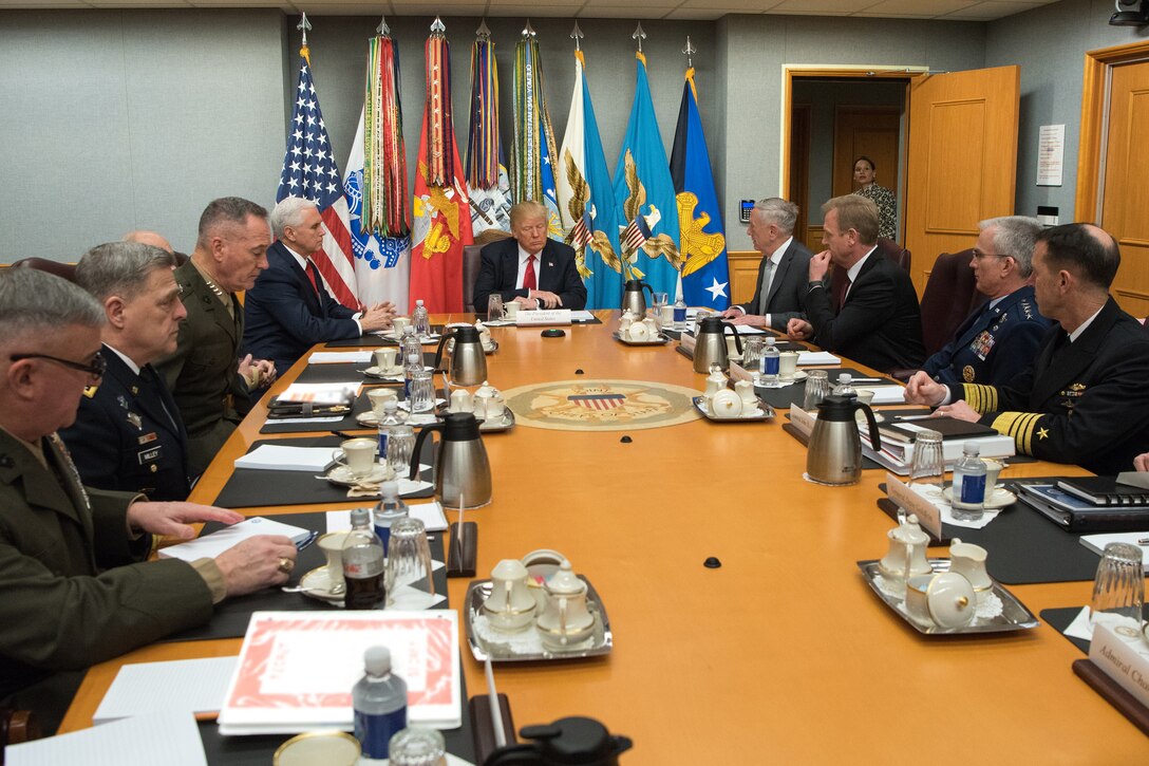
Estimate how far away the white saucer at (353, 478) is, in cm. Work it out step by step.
Endpoints: (325, 476), (393, 475)
Physical span ≈ 15.4 cm
Span in pixels = √((393 − 325)² + (476 − 475)²) = 68 px
Focal length ≈ 980 px
Distance from the camera = focal length × physical span ÷ span in pixels = 980 × 15.4 ÷ 68 = 221.9 cm
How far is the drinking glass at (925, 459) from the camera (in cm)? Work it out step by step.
Endpoints: (926, 428), (926, 483)
Physical span ≈ 11.9 cm
Span in pixels = 483 − 428 = 55 px
Distance from the camera = focal length × physical span ÷ span in pixels = 980 × 11.9 ÷ 55 = 212.0 cm
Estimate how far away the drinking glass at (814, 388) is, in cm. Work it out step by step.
Endpoints: (818, 369), (815, 410)
Physical span ≈ 12.1 cm
Span in pixels = √((818 − 815)² + (410 − 369)²) = 41 px
Distance from the camera = focal length × physical span ÷ span in pixels = 980 × 12.1 ÷ 41 = 289.2 cm
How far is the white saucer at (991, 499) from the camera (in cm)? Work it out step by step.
Endpoints: (943, 497), (1016, 498)
Physical span ≈ 15.0 cm
Span in pixels = √((1016 − 943)² + (498 − 497)²) = 73 px
Distance from the camera = focal length × physical span ÷ span in pixels = 980 × 15.0 ÷ 73 = 201.4 cm
